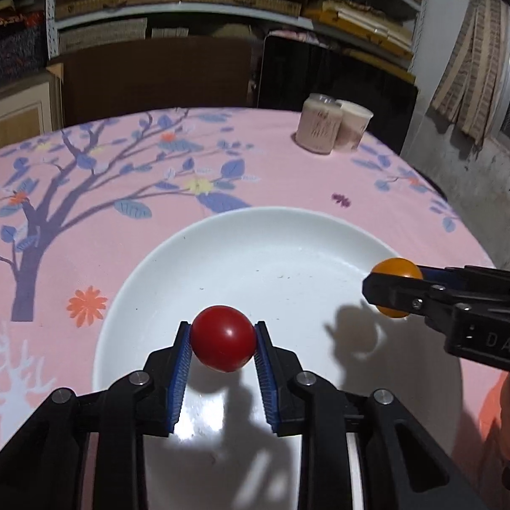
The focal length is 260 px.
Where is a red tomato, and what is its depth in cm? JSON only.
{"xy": [221, 333], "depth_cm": 10.6}
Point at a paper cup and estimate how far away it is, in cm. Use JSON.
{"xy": [357, 116], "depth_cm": 32.7}
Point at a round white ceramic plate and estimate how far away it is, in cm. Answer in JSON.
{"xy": [294, 268], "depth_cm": 20.2}
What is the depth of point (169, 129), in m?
0.365
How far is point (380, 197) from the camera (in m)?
0.311
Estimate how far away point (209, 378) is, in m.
0.146
